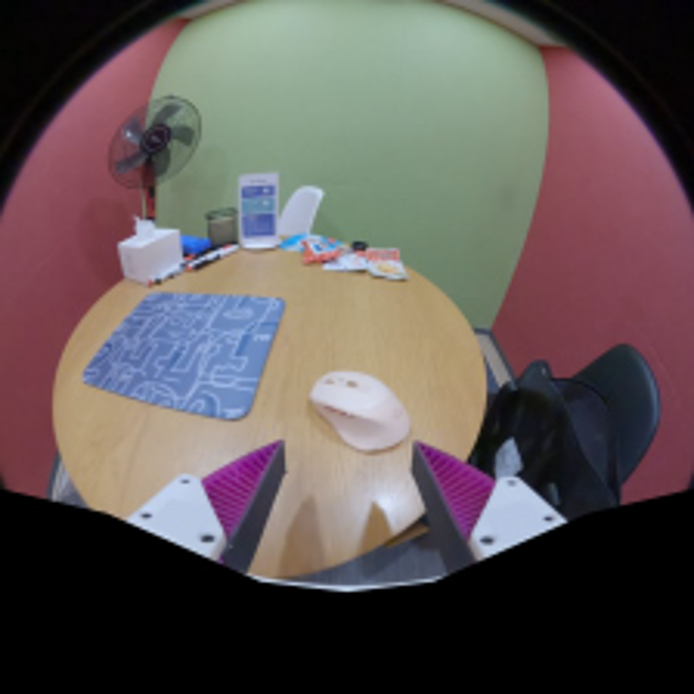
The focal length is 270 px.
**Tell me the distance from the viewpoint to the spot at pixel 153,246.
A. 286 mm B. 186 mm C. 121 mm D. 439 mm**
D. 439 mm

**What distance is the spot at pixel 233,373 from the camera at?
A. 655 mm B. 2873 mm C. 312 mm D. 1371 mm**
C. 312 mm

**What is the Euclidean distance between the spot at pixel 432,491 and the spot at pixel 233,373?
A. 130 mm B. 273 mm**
B. 273 mm

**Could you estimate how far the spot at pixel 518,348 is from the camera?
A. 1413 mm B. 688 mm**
A. 1413 mm

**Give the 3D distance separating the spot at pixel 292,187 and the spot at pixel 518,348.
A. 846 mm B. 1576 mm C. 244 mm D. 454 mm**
B. 1576 mm

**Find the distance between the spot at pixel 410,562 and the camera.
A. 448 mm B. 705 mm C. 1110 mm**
B. 705 mm

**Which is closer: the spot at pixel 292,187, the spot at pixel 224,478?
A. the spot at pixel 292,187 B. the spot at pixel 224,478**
B. the spot at pixel 224,478

